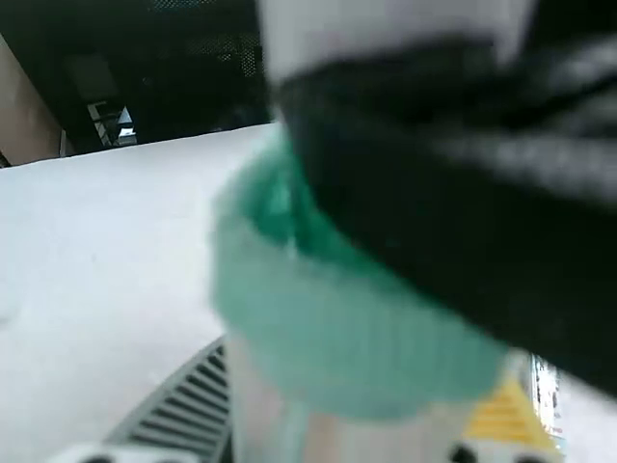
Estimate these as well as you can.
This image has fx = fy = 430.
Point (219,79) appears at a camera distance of 60 cm.
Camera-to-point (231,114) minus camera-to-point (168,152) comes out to 19 cm.
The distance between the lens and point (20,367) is 28 cm.
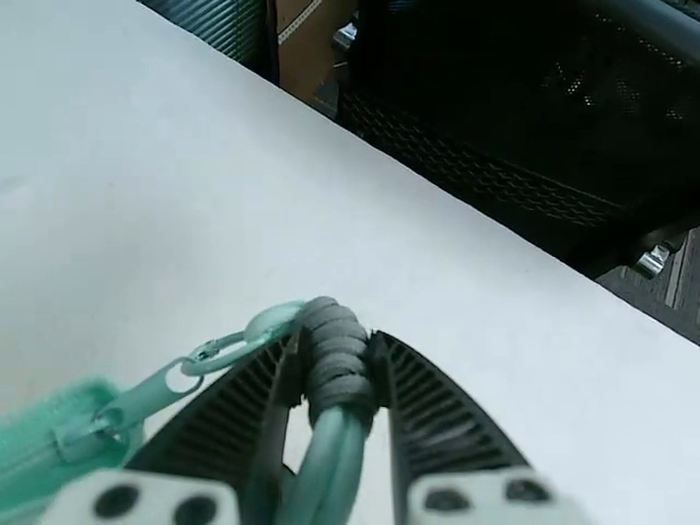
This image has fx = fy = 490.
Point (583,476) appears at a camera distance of 35 cm.
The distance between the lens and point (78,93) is 36 cm.
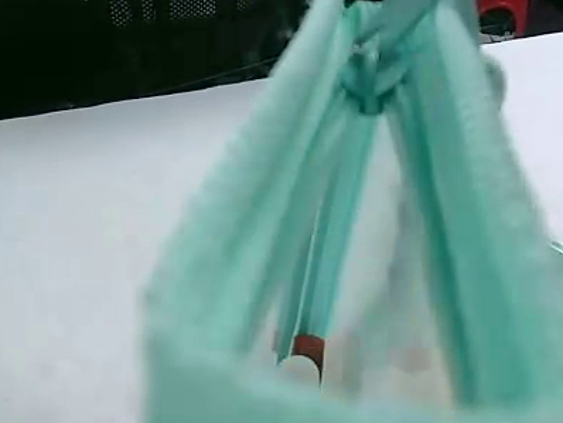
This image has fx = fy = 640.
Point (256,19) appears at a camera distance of 64 cm.
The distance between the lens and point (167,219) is 37 cm.
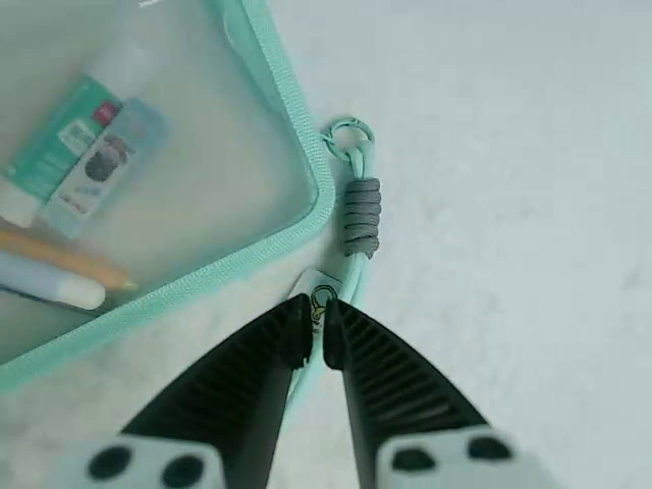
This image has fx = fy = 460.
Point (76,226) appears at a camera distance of 20 cm.
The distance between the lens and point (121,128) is 20 cm.
